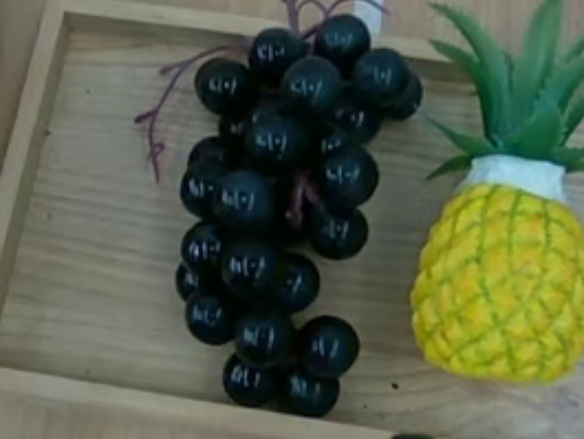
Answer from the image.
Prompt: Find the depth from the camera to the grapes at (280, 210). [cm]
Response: About 29.2 cm

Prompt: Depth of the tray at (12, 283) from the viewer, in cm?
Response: About 32.4 cm

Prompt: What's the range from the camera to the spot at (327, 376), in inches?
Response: About 11.4 in

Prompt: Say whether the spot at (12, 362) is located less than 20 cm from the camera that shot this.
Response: No

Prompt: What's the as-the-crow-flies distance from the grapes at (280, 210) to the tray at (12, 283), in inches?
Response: About 4.4 in

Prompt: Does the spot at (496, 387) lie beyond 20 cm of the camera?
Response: Yes

